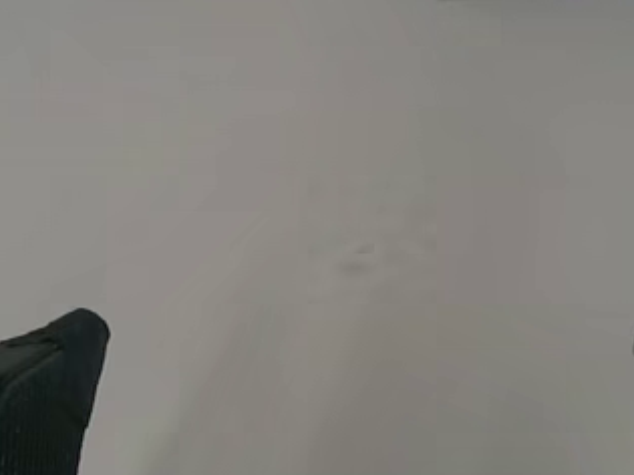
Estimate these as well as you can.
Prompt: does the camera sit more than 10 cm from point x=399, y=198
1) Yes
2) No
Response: 1

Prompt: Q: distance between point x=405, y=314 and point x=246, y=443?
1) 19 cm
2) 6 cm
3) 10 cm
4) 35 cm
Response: 2

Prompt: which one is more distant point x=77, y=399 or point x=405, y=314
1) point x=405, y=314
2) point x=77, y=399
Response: 1

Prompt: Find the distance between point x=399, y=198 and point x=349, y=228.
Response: 2 cm.

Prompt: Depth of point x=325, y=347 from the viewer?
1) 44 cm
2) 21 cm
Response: 2

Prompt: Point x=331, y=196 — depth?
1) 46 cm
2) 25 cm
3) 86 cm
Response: 2

